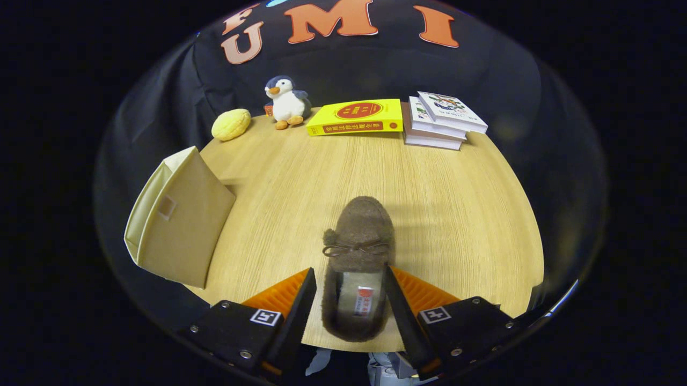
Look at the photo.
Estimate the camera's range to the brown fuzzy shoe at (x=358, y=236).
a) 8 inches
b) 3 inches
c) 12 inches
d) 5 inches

a

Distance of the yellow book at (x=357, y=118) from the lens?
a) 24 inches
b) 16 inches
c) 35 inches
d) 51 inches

b

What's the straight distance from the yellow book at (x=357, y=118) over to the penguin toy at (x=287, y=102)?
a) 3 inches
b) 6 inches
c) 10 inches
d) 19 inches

c

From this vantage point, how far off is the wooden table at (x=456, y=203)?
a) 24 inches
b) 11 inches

b

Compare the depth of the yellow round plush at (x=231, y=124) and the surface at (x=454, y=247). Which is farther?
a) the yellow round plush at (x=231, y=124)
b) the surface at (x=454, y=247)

a

